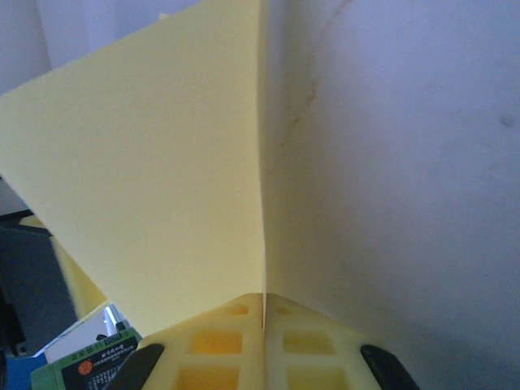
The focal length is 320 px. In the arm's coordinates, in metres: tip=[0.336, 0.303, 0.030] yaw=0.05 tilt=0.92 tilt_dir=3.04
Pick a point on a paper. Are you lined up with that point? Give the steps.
Paper: at (162, 162)
Where the gripper would land, going straight down: (306, 287)
Offset right in the image ≈ -0.045 m
Offset up in the image ≈ 0.037 m
Image right, in the arm's axes = (cos(yaw), sin(yaw)) = (cos(0.05), sin(0.05)) = (0.999, 0.050)
Image up, in the arm's axes = (-sin(yaw), cos(yaw)) = (-0.050, 0.999)
Move = offset right × image right + offset up × image up = -0.045 × (0.999, 0.050) + 0.037 × (-0.050, 0.999) = (-0.047, 0.035) m
New position = tip + move = (0.336, 0.303) + (-0.047, 0.035) = (0.289, 0.338) m
Distance to move = √((-0.047)² + 0.035²) = 0.059 m
Lined up (within 0.02 m)? 0.059 ≥ 0.02, so no
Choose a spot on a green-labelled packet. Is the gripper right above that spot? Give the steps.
Green-labelled packet: at (81, 366)
Where the gripper would land, going straight down: (306, 287)
Offset right in the image ≈ -0.242 m
Offset up in the image ≈ -0.208 m
Image right, in the arm's axes = (cos(yaw), sin(yaw)) = (cos(0.05), sin(0.05)) = (0.999, 0.050)
Image up, in the arm's axes = (-sin(yaw), cos(yaw)) = (-0.050, 0.999)
Move = offset right × image right + offset up × image up = -0.242 × (0.999, 0.050) + (-0.208) × (-0.050, 0.999) = (-0.231, -0.220) m
New position = tip + move = (0.336, 0.303) + (-0.231, -0.220) = (0.105, 0.083) m
Distance to move = √((-0.231)² + (-0.220)²) = 0.319 m
Lined up (within 0.02 m)? 0.319 ≥ 0.02, so no
